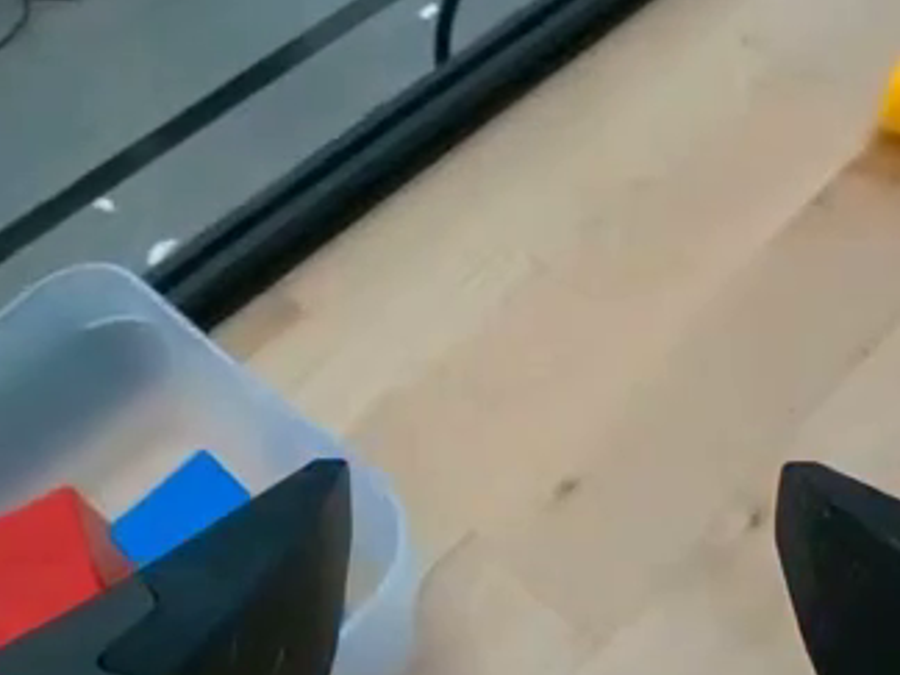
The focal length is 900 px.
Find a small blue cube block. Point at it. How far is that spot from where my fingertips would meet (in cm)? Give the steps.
Where the fingertips would meet: at (563, 516), depth ≈ 11.0 cm
Small blue cube block: at (198, 493), depth ≈ 22.3 cm
Forward = object depth - fingertip depth = 22.3 - 11.0 = 11.3 cm
Right of the fingertips ≈ -8.0 cm
Down from the fingertips ≈ 1.4 cm
Straight-line distance = √(forward² + right² + down²) = √(11.3² + (-8.0)² + 1.4²) = 13.9 cm
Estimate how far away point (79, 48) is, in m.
1.823
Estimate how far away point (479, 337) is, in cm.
28.6
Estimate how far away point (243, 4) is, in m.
1.850
